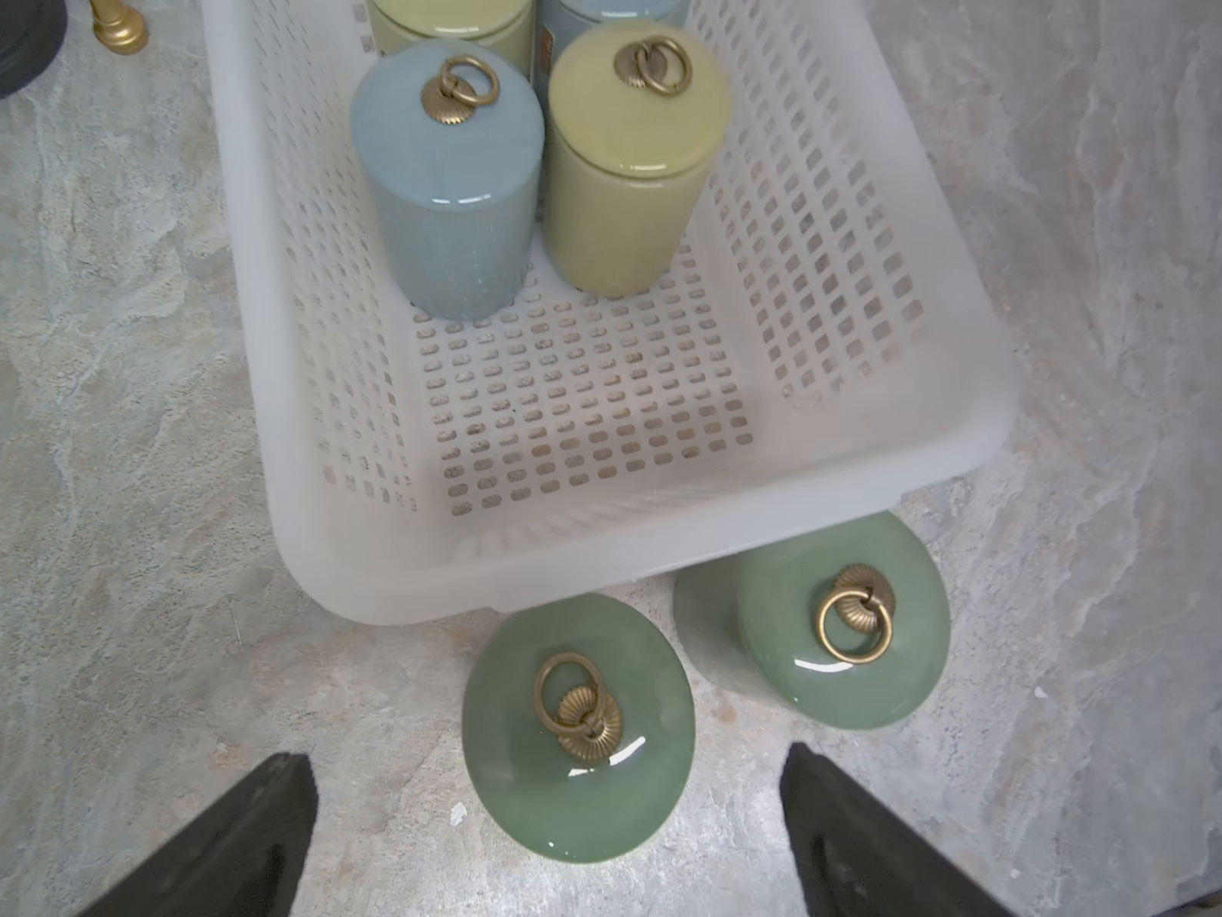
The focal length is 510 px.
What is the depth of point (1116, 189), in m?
0.335
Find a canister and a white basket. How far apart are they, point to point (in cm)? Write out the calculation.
Canister: at (445, 112), depth ≈ 20.2 cm
White basket: at (552, 450), depth ≈ 27.3 cm
Gap across the image ≈ 12.9 cm
Depth gap = 27.3 − 20.2 = 7.1 cm
Distance = √(gap across the image² + depth gap²) = √(12.9² + 7.1²) = 14.7 cm
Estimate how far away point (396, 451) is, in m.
0.242
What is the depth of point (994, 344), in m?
0.186
